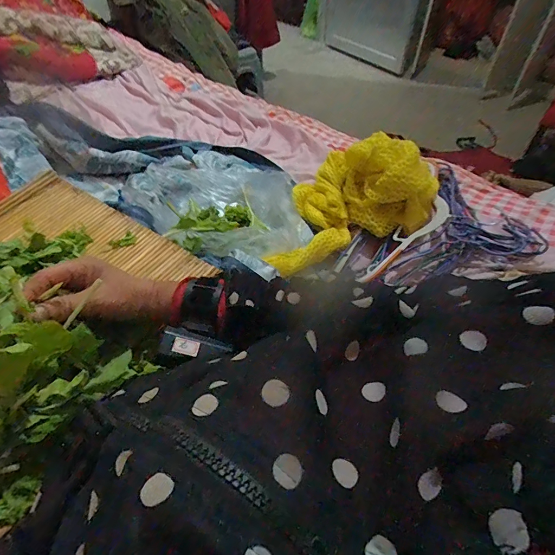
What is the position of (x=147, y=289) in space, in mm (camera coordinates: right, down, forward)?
(-127, 12, 353)

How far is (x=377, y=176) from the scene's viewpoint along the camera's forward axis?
596 millimetres

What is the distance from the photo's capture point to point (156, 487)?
13.8 centimetres

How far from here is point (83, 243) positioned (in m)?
0.47

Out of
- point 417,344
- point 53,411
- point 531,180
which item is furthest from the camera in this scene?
point 531,180

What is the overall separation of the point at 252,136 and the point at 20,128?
1.713ft

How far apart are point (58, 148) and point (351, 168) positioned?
62.2 centimetres

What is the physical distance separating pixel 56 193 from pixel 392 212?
52.4 cm

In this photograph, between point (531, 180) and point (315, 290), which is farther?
point (531, 180)

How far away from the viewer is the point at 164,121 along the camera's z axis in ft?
3.04

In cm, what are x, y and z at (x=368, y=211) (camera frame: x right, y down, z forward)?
(15.6, -11.3, 61.7)

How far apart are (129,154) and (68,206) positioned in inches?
11.72

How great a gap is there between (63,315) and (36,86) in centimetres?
102.6

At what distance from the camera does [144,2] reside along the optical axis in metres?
1.64

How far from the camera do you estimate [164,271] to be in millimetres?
467

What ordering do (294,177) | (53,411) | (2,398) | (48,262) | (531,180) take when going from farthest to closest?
(531,180) → (294,177) → (48,262) → (53,411) → (2,398)

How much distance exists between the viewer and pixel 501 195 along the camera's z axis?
2.464ft

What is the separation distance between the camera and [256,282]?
1.190ft

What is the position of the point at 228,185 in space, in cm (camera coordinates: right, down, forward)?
(-9.4, -17.7, 69.6)

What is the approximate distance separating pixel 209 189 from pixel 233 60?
150.4 centimetres

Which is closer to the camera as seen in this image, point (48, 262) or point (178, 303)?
point (178, 303)

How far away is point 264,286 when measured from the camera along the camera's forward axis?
0.36m

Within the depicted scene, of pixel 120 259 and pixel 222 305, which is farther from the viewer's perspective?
pixel 120 259
